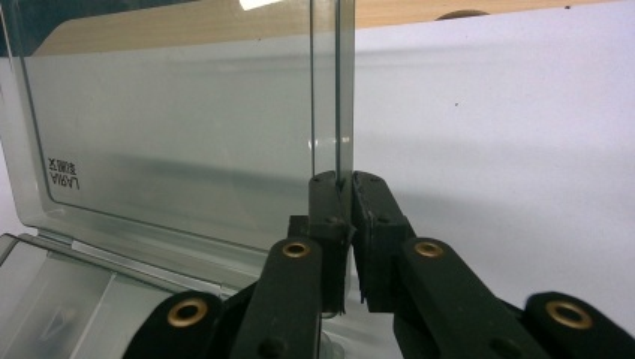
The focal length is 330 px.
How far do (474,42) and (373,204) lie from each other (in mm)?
150

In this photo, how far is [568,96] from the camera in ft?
0.505

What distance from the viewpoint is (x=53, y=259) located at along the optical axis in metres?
0.171

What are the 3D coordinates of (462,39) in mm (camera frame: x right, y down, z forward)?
(86, -83, 190)

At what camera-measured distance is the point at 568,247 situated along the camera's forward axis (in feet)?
0.417

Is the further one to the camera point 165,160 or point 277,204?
point 165,160

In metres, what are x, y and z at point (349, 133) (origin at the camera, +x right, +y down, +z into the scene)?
(0.019, -0.026, 0.183)

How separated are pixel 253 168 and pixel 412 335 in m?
0.141

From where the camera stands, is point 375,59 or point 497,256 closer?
point 497,256

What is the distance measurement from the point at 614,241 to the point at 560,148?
43mm

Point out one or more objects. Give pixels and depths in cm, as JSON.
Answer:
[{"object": "thin lid", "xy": [180, 141], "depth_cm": 20.1}]

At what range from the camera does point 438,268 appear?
0.066 metres

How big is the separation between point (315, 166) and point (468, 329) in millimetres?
135

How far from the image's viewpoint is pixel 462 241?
0.463 ft

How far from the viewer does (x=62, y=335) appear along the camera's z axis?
16.7cm

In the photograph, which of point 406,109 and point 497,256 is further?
point 406,109

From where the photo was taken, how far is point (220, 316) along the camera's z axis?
0.187 feet

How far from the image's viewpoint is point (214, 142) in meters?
0.198
